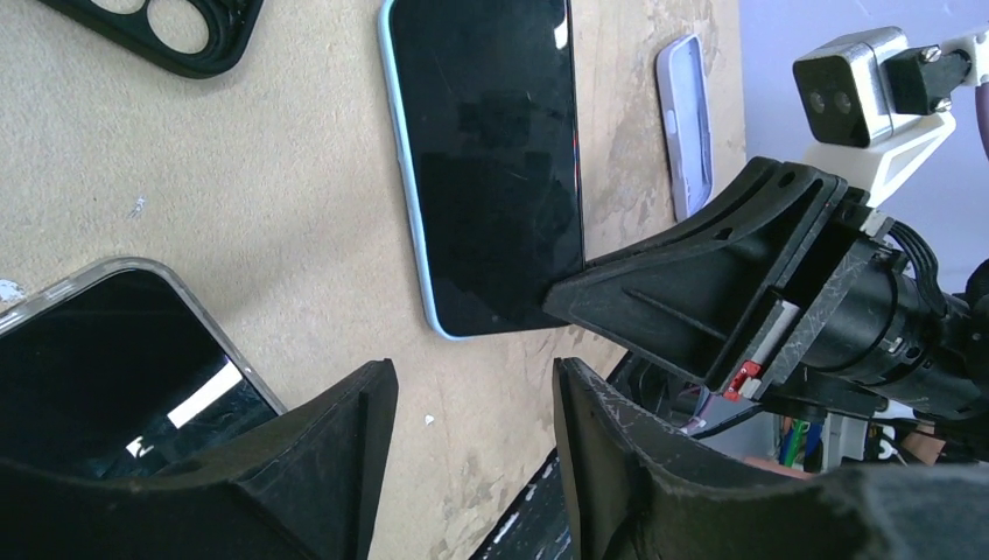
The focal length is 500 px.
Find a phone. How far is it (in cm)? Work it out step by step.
Location: (478, 55)
Edges: (401, 171), (577, 159)
Size in the image = √((577 - 401)² + (171 - 159)²) = 176 px
Actual size ≈ 7.5 cm
Distance = focal length · actual size / size in the image = 500 · 7.5 / 176 = 21.3 cm
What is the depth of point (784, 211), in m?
0.202
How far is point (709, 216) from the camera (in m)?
0.228
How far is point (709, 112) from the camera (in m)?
0.491
